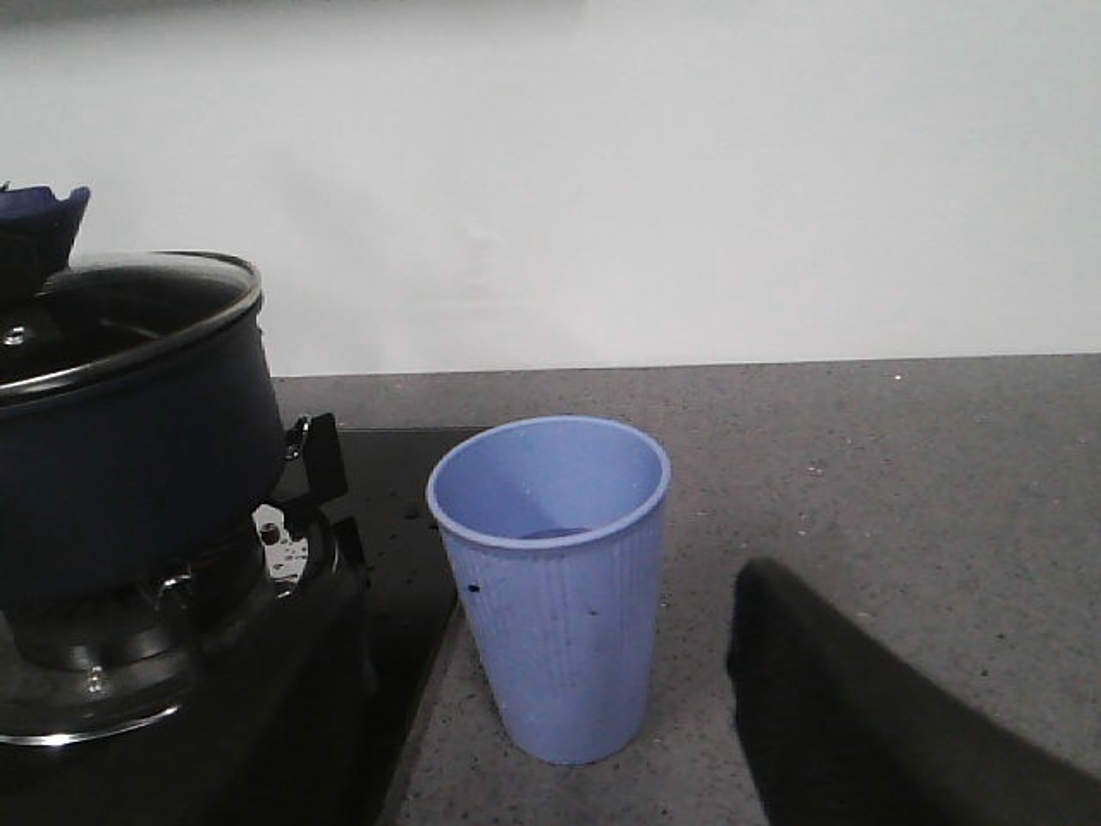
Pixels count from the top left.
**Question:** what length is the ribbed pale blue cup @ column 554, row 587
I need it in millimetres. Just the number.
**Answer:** 122

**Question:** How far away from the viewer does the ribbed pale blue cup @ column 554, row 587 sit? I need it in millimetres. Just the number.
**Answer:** 258

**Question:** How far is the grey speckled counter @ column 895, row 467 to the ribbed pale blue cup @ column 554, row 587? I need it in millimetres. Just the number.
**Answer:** 279

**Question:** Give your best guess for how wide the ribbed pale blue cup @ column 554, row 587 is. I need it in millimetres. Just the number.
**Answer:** 70

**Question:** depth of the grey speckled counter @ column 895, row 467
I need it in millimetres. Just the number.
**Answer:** 465

